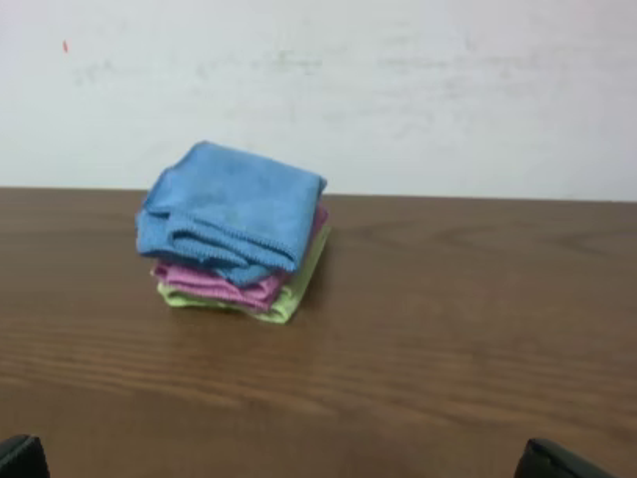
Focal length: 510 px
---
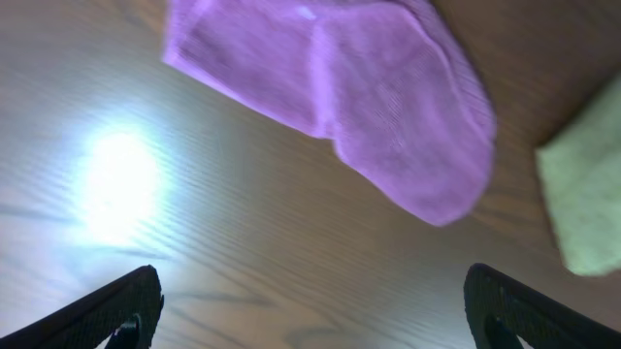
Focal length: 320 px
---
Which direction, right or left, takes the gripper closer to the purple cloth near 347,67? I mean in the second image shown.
right
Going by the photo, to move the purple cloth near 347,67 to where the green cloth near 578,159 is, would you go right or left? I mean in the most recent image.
right
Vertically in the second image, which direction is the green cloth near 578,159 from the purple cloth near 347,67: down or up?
down
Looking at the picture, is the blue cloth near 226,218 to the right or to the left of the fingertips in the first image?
left
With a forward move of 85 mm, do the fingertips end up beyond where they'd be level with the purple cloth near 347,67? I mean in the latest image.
no
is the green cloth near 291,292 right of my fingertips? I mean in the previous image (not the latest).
yes
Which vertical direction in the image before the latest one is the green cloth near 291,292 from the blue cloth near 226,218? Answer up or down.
down
